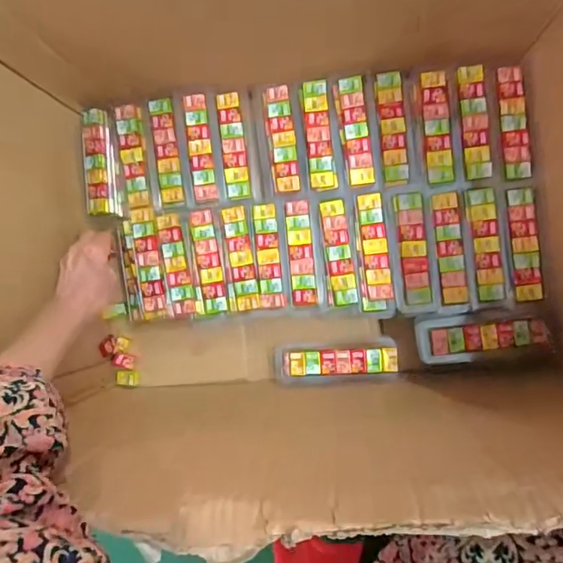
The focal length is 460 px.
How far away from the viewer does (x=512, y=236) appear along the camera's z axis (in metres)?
0.491

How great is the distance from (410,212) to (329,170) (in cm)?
10.4

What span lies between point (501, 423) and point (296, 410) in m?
0.196

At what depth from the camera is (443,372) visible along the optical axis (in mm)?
507

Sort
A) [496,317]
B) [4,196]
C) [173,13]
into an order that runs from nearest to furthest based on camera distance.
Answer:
1. [4,196]
2. [496,317]
3. [173,13]

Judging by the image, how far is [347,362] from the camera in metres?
0.515

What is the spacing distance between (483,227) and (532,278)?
0.246 feet

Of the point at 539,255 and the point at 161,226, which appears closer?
the point at 539,255

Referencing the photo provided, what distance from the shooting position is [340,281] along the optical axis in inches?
20.44

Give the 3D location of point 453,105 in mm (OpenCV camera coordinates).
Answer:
(186, -191, 496)

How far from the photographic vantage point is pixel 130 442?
418 mm

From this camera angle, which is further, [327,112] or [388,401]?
[327,112]

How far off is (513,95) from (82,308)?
1.630 feet

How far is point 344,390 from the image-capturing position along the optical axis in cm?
50.6

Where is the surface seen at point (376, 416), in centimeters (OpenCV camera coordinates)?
(9.2, 13.0, 44.2)

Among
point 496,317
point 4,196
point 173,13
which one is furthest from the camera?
point 173,13

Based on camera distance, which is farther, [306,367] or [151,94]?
[151,94]

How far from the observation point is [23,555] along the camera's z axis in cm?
21.3

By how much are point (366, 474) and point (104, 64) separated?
529mm

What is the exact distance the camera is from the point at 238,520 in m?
0.286

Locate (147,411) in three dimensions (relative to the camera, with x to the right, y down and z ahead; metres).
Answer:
(-0.147, 0.143, 0.500)

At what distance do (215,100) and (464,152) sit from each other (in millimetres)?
287

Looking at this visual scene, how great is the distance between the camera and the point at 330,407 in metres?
0.473
